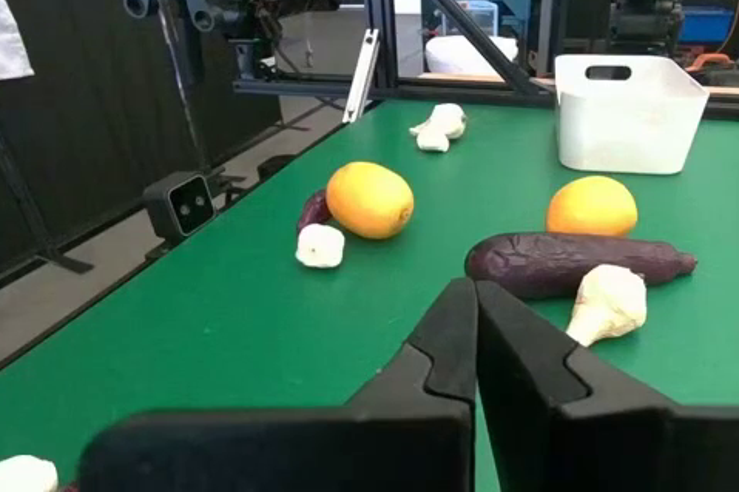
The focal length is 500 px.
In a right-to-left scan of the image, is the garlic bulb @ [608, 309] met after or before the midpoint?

Before.

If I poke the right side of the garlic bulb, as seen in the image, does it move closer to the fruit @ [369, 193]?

Yes.

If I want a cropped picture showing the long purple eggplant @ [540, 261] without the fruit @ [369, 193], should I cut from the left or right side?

Left.

